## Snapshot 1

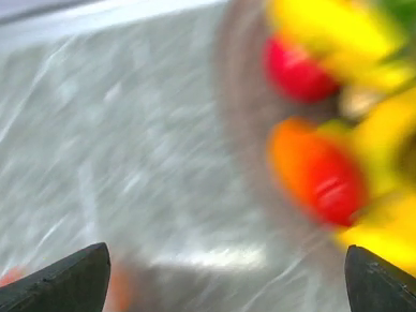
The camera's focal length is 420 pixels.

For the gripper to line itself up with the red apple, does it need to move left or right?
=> Right
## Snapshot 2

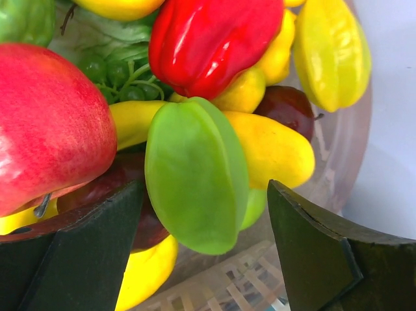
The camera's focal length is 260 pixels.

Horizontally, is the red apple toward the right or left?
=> Left
